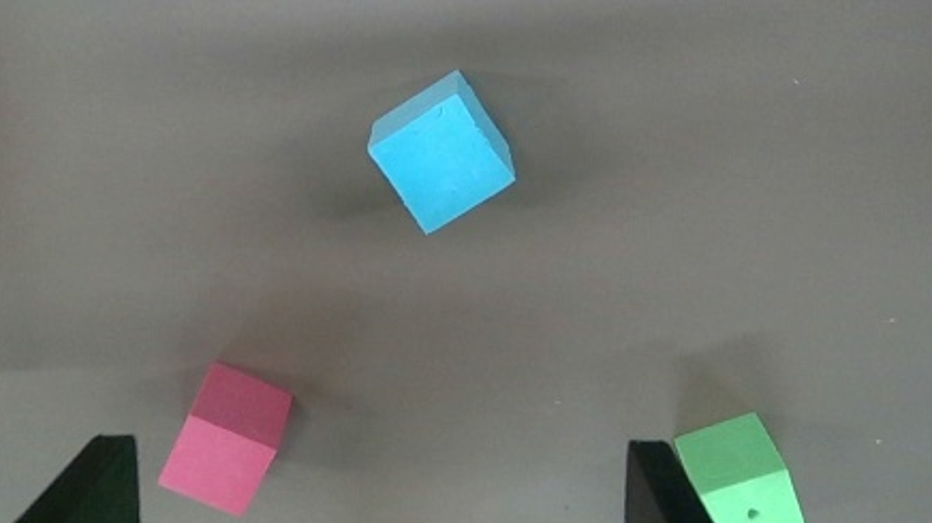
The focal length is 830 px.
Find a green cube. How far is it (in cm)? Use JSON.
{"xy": [738, 472], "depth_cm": 53.0}
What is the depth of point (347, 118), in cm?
50.5
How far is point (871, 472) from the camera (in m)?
0.59
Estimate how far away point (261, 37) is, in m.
0.49
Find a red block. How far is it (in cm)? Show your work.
Location: (225, 451)
Opposite edges: (187, 422), (270, 460)
Size in pixels = √((270 − 187)² + (460 − 422)²) = 91 px
Actual size ≈ 5.7 cm
Distance = focal length × actual size ÷ size in pixels = 830 × 5.7 ÷ 91 = 52.0 cm
